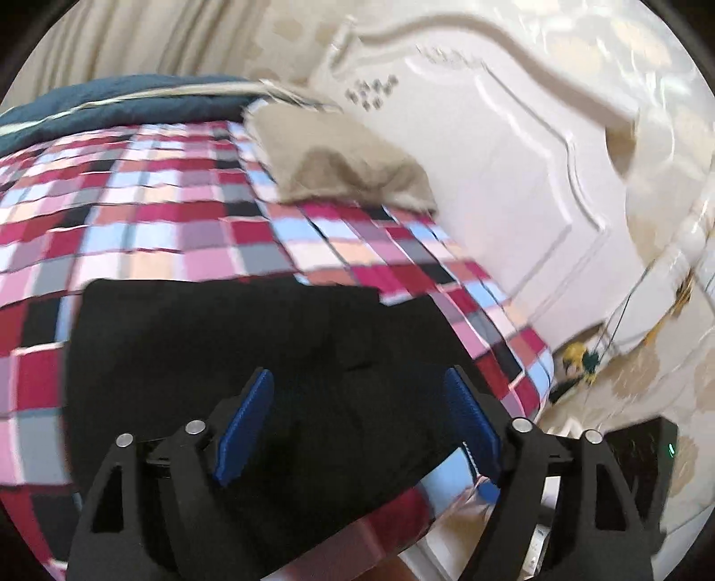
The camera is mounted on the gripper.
What's the camera depth reading for the spot at pixel (554, 178), in inches? Just the number. 16.1
What's the camera depth reading for the spot at pixel (414, 394), in inches? Just the number. 9.9
What's the camera depth reading for the spot at pixel (470, 482), in inches? Just the number. 8.2
What's the camera depth reading for the spot at pixel (158, 196), in inches? Just the number. 12.3
What's the camera depth reading for the spot at pixel (225, 97), in inches? Just the number. 23.1
What's the camera depth reading for the spot at pixel (326, 273), in inches? Just the number. 13.2
Need depth of the spot at pixel (468, 417) from the camera. Give it in inches. Just the number. 3.4
Determine the distance from the spot at pixel (225, 97) to the spot at pixel (414, 394). Give it in inches. Just the number. 35.5
